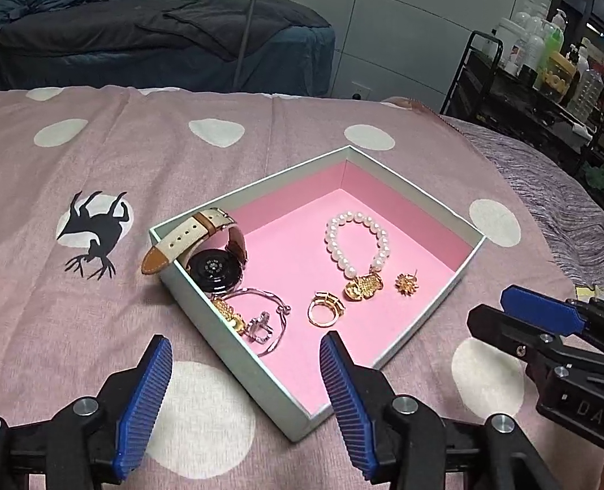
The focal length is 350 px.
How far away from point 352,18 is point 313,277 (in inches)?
52.08

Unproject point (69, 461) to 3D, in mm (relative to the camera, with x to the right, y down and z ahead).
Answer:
(-46, 46, 49)

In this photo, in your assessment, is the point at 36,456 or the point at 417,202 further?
the point at 417,202

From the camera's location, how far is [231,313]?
219mm

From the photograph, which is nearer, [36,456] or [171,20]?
[36,456]

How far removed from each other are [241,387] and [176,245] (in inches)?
3.60

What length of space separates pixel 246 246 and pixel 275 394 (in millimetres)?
140

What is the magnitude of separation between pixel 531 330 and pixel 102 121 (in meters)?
0.451

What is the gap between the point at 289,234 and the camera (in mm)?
286

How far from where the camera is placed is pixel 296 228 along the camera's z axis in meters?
0.292

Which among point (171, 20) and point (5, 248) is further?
point (171, 20)

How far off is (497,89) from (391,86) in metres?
0.682

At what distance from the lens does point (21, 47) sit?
88.2 centimetres

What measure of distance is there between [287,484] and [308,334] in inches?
3.86

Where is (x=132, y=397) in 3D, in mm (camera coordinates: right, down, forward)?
(-43, 41, 77)

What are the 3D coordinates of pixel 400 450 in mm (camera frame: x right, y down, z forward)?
(24, 46, 68)

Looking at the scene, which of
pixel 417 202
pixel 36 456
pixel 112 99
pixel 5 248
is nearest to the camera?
pixel 36 456

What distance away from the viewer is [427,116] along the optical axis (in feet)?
1.700

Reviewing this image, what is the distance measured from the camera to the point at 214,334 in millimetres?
182

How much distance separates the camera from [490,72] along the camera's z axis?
664 mm

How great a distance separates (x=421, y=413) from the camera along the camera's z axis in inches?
2.99

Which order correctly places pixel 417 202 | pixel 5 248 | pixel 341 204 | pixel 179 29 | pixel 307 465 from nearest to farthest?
pixel 307 465, pixel 5 248, pixel 417 202, pixel 341 204, pixel 179 29

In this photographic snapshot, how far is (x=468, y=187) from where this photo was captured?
14.93 inches
